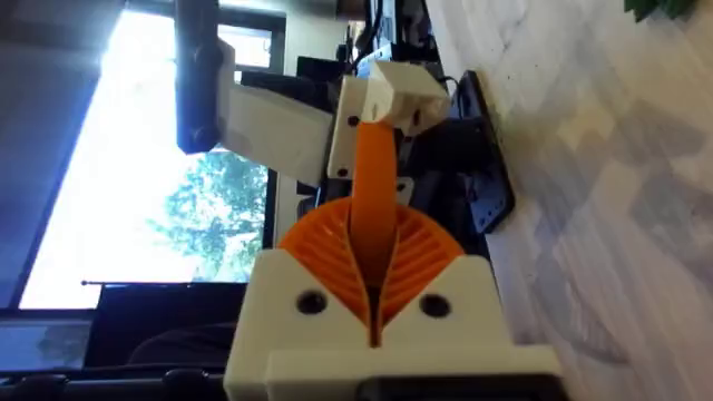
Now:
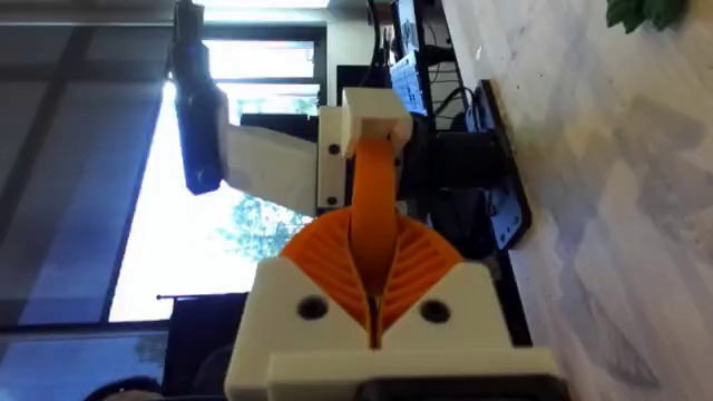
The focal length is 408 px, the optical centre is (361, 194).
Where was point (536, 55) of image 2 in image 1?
[530, 47]
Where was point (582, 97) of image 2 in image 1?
[580, 86]
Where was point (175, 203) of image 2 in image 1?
[108, 184]
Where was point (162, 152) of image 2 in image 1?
[97, 127]
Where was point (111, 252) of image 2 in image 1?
[29, 232]
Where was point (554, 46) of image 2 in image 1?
[551, 38]
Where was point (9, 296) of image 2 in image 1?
out of view
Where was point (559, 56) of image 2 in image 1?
[557, 48]
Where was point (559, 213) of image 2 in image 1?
[547, 196]
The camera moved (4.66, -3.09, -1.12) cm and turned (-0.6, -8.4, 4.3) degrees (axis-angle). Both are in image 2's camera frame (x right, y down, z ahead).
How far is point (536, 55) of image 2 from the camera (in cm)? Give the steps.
In image 1: (530, 47)
Lens distortion: small
Without the rotation = (530, 47) rotated by (0.6, 8.4, -4.3) degrees = (593, 15)
Shift in x = 593 − 536 = 57 px
Pixels from centre = 593 − 361 = 232 px
Depth = (focal length × move right − pixels from centre × move ahead) / shift = (408 × 4.66 − 232 × (-1.12)) / 57 = (1901.28 − (-259.84)) / 57 = 2161.12 / 57 = 37.9 cm
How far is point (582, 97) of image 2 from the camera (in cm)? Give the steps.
In image 1: (580, 86)
Lens distortion: small
Without the rotation = (580, 86) rotated by (0.6, 8.4, -4.3) degrees = (655, 51)
Shift in x = 655 − 582 = 73 px
Pixels from centre = 655 − 361 = 294 px
Depth = (focal length × move right − pixels from centre × move ahead) / shift = (408 × 4.66 − 294 × (-1.12)) / 73 = (1901.28 − (-329.28)) / 73 = 2230.56 / 73 = 30.6 cm
